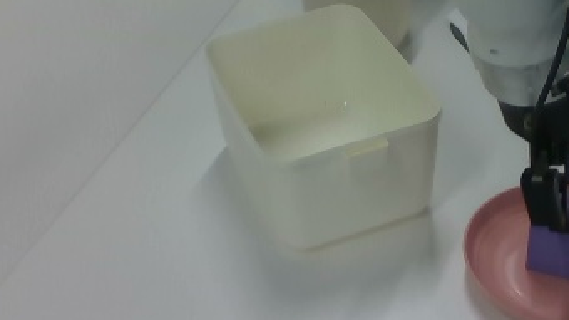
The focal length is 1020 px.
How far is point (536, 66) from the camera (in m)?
0.75
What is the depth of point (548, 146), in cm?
83.4
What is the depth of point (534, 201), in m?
0.84
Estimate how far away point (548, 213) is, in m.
0.86
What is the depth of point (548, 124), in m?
0.81
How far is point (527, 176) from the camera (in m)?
0.83
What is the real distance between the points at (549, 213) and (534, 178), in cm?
4.7
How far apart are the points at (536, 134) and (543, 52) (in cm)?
10.1
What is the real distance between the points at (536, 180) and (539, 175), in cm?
0.5
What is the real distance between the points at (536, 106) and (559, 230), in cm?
14.8
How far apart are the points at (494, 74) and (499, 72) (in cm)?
0.7
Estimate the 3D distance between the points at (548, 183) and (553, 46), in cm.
13.2
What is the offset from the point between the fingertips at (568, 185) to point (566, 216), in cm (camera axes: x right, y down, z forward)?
-1.3, 2.4, -4.7
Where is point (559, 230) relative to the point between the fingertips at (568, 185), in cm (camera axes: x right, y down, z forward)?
-1.7, 3.6, -4.0
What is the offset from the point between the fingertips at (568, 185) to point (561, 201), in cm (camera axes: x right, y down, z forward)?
-2.2, 0.8, -6.9
